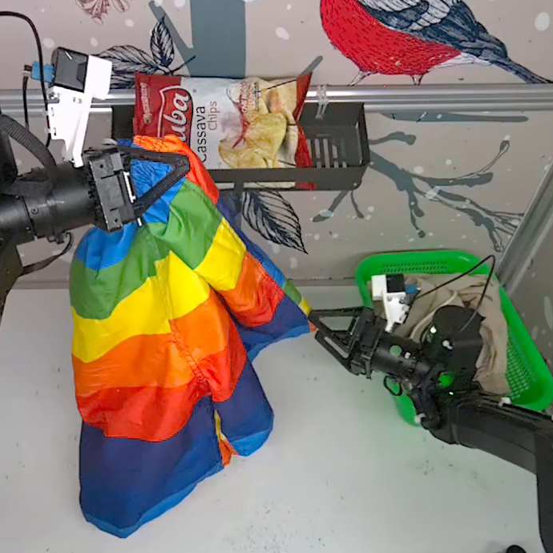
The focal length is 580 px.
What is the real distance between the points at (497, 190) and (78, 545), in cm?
98.8
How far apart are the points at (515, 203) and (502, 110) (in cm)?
21.3
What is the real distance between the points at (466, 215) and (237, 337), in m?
0.72
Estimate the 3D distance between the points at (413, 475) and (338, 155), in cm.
54.6
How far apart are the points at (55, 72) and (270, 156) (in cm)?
49.0
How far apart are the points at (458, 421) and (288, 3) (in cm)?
66.6
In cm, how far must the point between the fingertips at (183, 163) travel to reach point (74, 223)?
12.3
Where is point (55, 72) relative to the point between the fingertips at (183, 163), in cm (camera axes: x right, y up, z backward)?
-10.4, 5.4, 7.2
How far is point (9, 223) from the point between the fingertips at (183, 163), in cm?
17.4
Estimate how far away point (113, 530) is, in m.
0.81
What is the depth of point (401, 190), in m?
1.13
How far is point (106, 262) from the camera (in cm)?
62.1
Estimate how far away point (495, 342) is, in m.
1.00
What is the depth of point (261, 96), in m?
0.88
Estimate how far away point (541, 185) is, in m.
1.11
